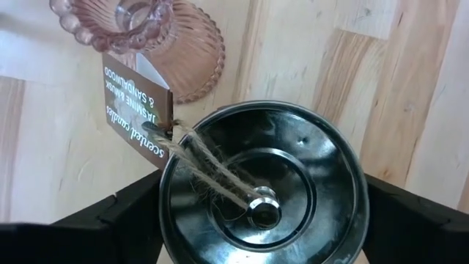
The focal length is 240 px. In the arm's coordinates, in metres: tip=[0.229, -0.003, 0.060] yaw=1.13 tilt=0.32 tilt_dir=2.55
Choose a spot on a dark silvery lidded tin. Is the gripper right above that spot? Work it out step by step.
Dark silvery lidded tin: at (264, 182)
Where the gripper would land: (258, 175)
Gap right in the picture ≈ -0.001 m
Gap up in the picture ≈ 0.002 m
Picture right, in the arm's axes = (cos(yaw), sin(yaw)) = (cos(1.13), sin(1.13)) = (0.427, 0.904)
Picture up, in the arm's axes = (-sin(yaw), cos(yaw)) = (-0.904, 0.427)
Move = gap right × picture right + gap up × picture up = -0.001 × (0.427, 0.904) + 0.002 × (-0.904, 0.427) = (-0.002, 0.000) m
Target = tip + move = (0.229, -0.003) + (-0.002, 0.000) = (0.227, -0.003) m
Distance to move = √((-0.002)² + 0.000²) = 0.002 m
Lined up (within 0.02 m)? 0.002 < 0.02, so yes
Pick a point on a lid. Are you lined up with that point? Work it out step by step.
Lid: at (170, 192)
Where the gripper would land: (258, 175)
Gap right in the picture ≈ -0.034 m
Gap up in the picture ≈ -0.001 m
Picture right, in the arm's axes = (cos(yaw), sin(yaw)) = (cos(1.13), sin(1.13)) = (0.427, 0.904)
Picture up, in the arm's axes = (-sin(yaw), cos(yaw)) = (-0.904, 0.427)
Move = gap right × picture right + gap up × picture up = -0.034 × (0.427, 0.904) + (-0.001) × (-0.904, 0.427) = (-0.014, -0.031) m
Target = tip + move = (0.229, -0.003) + (-0.014, -0.031) = (0.215, -0.034) m
Distance to move = √((-0.014)² + (-0.031)²) = 0.034 m
Lined up (within 0.02 m)? 0.034 ≥ 0.02, so no
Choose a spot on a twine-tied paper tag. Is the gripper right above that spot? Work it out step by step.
Twine-tied paper tag: at (135, 110)
Where the gripper would land: (258, 175)
Gap right in the picture ≈ -0.053 m
Gap up in the picture ≈ 0.029 m
Picture right, in the arm's axes = (cos(yaw), sin(yaw)) = (cos(1.13), sin(1.13)) = (0.427, 0.904)
Picture up, in the arm's axes = (-sin(yaw), cos(yaw)) = (-0.904, 0.427)
Move = gap right × picture right + gap up × picture up = -0.053 × (0.427, 0.904) + 0.029 × (-0.904, 0.427) = (-0.049, -0.036) m
Target = tip + move = (0.229, -0.003) + (-0.049, -0.036) = (0.180, -0.039) m
Distance to move = √((-0.049)² + (-0.036)²) = 0.061 m
Lined up (within 0.02 m)? 0.061 ≥ 0.02, so no
